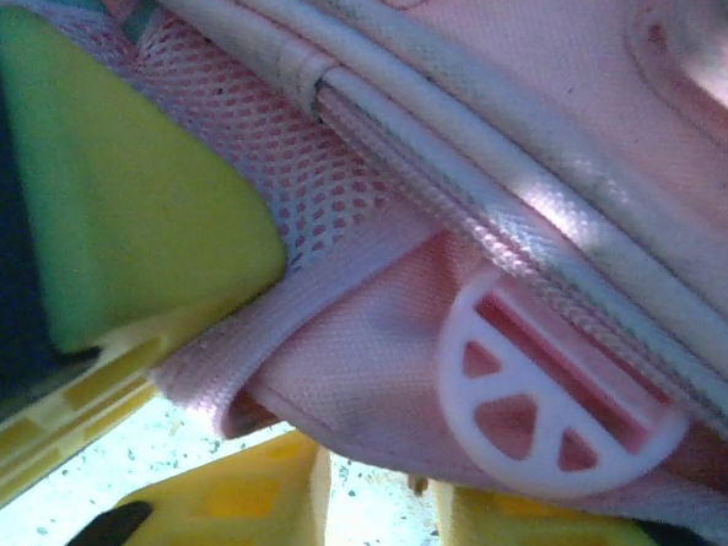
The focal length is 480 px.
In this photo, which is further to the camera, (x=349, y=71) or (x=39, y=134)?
(x=349, y=71)

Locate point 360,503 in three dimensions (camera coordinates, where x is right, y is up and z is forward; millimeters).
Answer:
(-1, -67, 139)

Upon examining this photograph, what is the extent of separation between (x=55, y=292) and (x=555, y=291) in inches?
2.11

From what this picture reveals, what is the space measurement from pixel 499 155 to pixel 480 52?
17mm

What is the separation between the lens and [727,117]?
0.200ft

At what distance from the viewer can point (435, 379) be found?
0.064 m

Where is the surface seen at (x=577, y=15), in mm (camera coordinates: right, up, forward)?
(31, 37, 68)

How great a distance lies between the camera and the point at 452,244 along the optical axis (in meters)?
0.069

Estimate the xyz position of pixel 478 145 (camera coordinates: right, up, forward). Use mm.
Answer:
(15, 17, 64)

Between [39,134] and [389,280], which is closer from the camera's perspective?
[39,134]

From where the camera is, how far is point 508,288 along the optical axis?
0.208 feet

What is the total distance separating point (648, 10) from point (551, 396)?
0.055 metres

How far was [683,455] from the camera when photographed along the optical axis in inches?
2.34

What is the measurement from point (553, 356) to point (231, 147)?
5.7 cm

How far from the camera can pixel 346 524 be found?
139 mm

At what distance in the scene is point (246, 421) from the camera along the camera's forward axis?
6.8cm

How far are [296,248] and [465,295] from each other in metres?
0.025

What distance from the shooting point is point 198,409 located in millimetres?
62

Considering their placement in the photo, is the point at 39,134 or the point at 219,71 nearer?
the point at 39,134

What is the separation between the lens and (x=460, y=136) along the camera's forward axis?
64mm

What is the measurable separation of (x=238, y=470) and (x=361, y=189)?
0.153ft
